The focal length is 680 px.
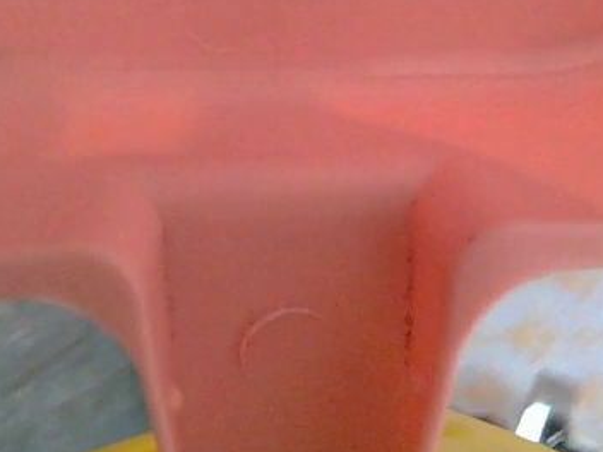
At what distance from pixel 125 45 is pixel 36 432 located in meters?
0.405

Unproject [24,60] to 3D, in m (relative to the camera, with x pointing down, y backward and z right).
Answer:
(-0.019, -0.076, -0.032)

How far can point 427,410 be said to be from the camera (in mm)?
64

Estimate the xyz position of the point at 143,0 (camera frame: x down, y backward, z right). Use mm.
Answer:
(-26, -76, -18)

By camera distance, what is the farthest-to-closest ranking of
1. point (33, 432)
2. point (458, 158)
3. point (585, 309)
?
point (585, 309)
point (33, 432)
point (458, 158)

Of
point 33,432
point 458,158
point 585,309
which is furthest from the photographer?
point 585,309

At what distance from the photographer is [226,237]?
60 millimetres

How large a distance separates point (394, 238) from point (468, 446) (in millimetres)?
29

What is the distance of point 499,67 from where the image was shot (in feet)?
0.254

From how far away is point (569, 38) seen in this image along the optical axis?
0.078m

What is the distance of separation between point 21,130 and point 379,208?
0.037 metres

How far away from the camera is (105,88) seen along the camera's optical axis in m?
0.074

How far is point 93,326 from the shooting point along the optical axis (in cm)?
46.7

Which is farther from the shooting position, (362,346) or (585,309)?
(585,309)

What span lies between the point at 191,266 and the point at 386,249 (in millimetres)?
18

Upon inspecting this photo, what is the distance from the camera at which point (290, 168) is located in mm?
60

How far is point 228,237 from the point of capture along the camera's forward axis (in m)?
0.060

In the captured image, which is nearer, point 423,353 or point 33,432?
point 423,353

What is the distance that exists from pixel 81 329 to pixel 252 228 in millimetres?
429

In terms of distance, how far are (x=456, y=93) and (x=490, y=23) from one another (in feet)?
0.036

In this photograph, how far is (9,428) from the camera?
40.9cm

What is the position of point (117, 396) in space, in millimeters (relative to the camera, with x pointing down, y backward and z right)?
(120, -481, -130)

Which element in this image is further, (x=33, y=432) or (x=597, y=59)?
(x=33, y=432)
